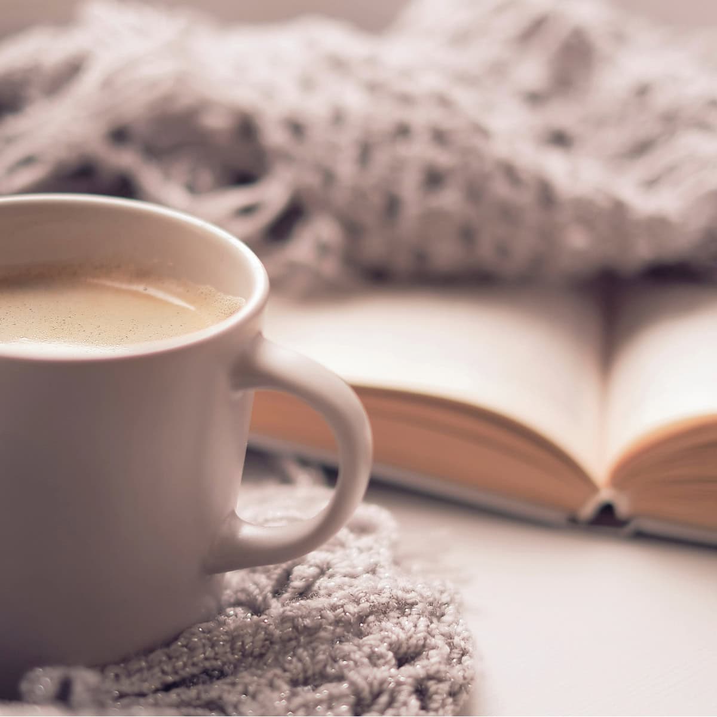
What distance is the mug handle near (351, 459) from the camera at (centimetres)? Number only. 34.7
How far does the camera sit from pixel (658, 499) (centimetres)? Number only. 44.6
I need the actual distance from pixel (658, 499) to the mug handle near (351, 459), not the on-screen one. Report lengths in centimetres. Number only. 14.5
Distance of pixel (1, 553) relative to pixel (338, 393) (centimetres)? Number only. 9.4
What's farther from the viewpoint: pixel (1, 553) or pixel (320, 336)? pixel (320, 336)
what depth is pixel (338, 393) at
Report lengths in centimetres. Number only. 34.1
